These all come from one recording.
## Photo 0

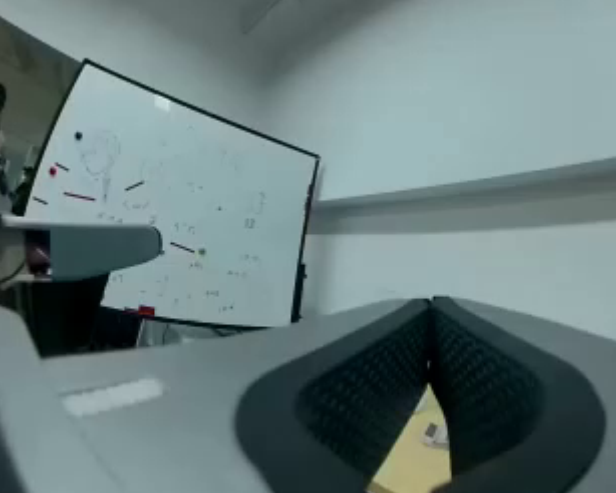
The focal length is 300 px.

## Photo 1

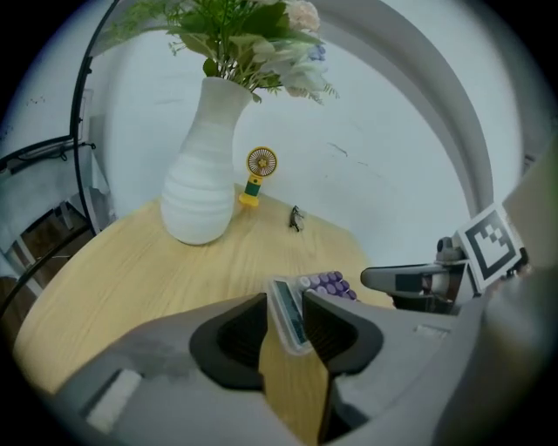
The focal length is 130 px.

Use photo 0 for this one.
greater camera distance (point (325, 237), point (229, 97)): point (229, 97)
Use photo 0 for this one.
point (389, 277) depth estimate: 4.4 ft
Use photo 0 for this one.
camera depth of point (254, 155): 4.7 ft
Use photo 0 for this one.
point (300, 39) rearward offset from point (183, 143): 3.5 ft
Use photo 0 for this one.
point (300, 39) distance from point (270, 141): 5.2 ft
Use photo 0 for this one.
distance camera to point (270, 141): 4.8 ft
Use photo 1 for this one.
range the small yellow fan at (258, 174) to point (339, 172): 0.9 ft
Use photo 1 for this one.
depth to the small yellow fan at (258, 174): 1.0 ft
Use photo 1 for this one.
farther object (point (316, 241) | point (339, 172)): point (339, 172)
